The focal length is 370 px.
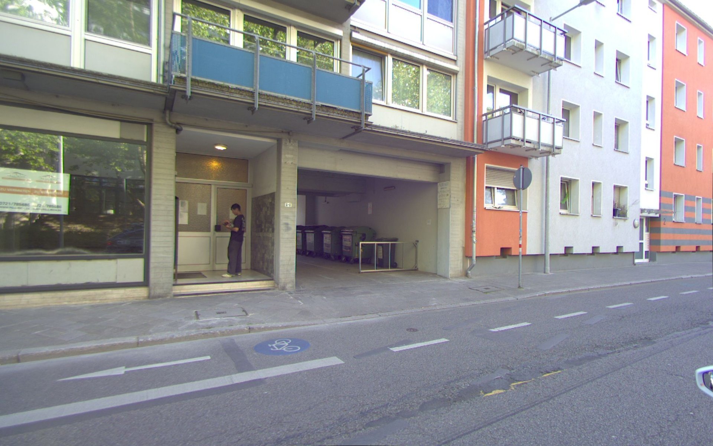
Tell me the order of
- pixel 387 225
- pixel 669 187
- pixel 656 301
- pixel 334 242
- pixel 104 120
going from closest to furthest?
pixel 104 120
pixel 656 301
pixel 387 225
pixel 334 242
pixel 669 187

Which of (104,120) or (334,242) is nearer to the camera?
(104,120)

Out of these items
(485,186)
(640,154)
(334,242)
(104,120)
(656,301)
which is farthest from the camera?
(640,154)

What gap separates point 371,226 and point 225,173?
652 cm

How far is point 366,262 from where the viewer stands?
14.0 metres

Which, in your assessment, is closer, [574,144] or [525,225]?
[525,225]

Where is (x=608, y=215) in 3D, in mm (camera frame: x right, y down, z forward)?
(10549, -433, 15475)

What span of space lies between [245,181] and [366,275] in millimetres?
4276

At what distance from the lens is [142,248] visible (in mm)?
7110

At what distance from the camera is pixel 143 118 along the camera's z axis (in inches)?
279

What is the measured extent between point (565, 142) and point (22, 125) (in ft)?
51.1

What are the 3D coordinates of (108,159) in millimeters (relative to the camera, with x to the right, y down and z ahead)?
(-6247, -1591, 9131)

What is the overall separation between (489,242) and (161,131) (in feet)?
31.2

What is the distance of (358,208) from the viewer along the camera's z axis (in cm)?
1596

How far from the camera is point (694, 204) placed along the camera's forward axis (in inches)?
795

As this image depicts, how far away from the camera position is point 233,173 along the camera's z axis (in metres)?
10.3

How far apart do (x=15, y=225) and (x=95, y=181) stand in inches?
196

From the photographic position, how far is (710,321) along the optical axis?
644 centimetres

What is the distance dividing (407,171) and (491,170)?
3206mm

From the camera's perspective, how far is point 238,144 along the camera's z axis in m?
9.08

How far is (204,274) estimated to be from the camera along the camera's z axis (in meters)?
9.86

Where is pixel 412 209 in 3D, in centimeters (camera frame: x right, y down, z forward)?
(184, -53, 1271)
